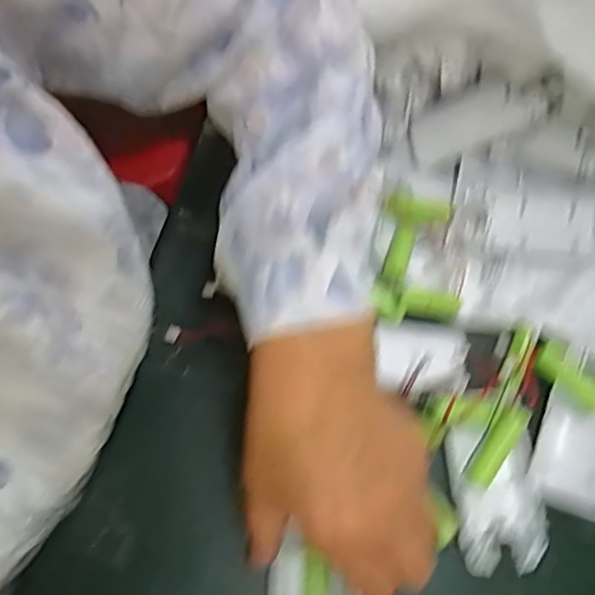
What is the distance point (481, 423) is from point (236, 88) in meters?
0.237

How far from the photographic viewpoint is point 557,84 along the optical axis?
401 mm

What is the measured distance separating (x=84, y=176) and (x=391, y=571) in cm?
22.8

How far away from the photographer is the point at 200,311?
1.303 ft

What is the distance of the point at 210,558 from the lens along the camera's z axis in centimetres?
36.2

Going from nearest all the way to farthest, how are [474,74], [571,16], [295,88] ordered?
[295,88]
[571,16]
[474,74]

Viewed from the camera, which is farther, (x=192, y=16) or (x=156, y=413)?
(x=156, y=413)

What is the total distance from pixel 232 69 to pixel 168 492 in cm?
24.7

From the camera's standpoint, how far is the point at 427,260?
0.410m

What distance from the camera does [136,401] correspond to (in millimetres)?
382

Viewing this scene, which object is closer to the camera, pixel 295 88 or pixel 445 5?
pixel 295 88

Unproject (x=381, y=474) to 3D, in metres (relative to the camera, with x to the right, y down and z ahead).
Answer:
(0.039, 0.082, 0.280)

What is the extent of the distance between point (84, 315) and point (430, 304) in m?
0.222

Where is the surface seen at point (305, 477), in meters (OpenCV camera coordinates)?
(0.004, 0.085, 0.284)

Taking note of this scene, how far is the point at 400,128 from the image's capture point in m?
0.436

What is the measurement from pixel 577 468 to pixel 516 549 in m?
0.060

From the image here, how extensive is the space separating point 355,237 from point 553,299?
183 millimetres

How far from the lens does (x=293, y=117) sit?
294 mm

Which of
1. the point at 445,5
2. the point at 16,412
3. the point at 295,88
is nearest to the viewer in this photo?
the point at 16,412

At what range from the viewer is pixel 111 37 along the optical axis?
241 millimetres

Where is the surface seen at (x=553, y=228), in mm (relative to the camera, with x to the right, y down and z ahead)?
(176, -47, 414)

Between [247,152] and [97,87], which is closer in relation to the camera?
[97,87]

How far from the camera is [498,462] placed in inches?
14.10
